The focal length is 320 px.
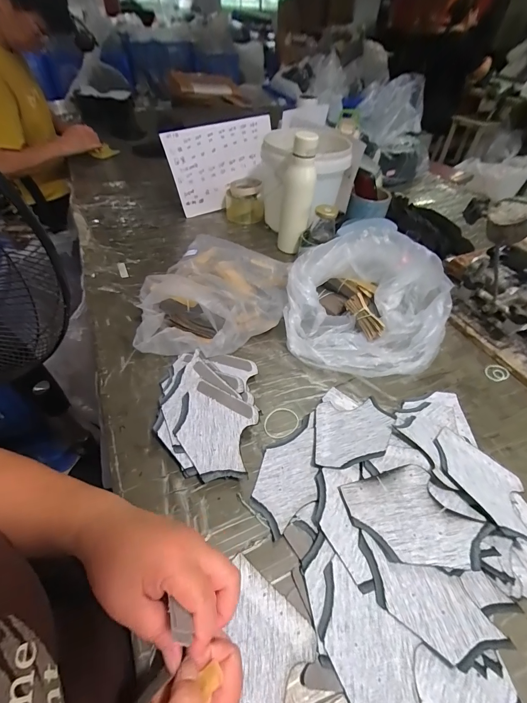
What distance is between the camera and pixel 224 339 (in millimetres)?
510

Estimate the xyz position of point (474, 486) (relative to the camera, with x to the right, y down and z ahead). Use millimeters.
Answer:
(251, 161, 380)

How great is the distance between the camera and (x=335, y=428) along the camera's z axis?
447 mm

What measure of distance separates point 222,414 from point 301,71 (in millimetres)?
2046

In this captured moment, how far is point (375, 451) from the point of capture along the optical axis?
0.411 m

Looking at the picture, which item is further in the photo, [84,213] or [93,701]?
[84,213]

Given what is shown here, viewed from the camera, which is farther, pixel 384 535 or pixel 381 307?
pixel 381 307

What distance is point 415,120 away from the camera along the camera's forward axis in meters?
1.001

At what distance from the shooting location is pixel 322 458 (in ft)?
1.331

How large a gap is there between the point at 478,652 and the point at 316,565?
15.0cm

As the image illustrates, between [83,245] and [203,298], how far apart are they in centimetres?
41.3

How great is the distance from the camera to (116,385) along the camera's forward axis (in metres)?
0.479

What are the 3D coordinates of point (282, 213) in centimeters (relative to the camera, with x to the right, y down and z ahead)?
(4.5, -32.9, 76.3)

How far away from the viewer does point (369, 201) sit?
2.551ft

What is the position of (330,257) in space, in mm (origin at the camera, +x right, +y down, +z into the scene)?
(113, -158, 540)

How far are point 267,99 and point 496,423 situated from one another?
2.042 meters

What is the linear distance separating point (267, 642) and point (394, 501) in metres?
0.189

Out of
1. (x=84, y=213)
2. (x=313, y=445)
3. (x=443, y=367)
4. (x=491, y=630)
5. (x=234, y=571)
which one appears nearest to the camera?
(x=234, y=571)

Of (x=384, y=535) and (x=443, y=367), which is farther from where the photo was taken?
(x=443, y=367)

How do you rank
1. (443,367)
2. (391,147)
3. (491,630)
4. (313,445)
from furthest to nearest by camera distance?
1. (391,147)
2. (443,367)
3. (313,445)
4. (491,630)

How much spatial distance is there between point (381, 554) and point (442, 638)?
0.252 ft

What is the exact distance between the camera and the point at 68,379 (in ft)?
2.498

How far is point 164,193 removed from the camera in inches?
35.67
